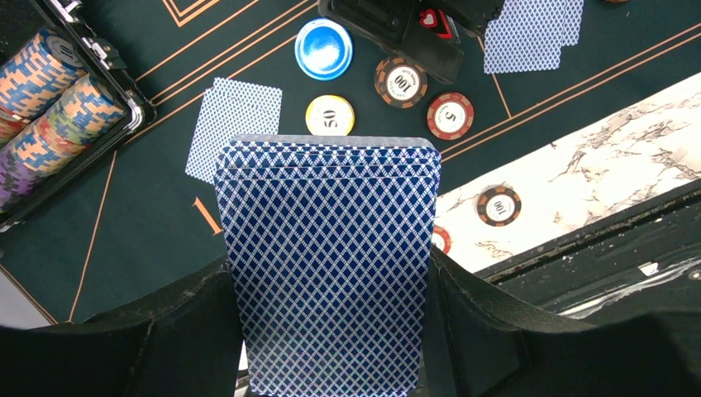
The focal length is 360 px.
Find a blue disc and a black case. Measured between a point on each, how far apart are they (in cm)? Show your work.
Blue disc: pixel (322, 43), depth: about 30.3 cm
Black case: pixel (62, 21), depth: about 27.5 cm
Difference across the image: about 20.0 cm
Depth difference = 30.3 - 27.5 = 2.8 cm
Distance = sqrt(difference across the image^2 + depth difference^2) = sqrt(20.0^2 + 2.8^2) = 20.2 cm
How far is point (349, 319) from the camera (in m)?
0.12
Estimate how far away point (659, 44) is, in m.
0.29
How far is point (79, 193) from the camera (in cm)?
36.7
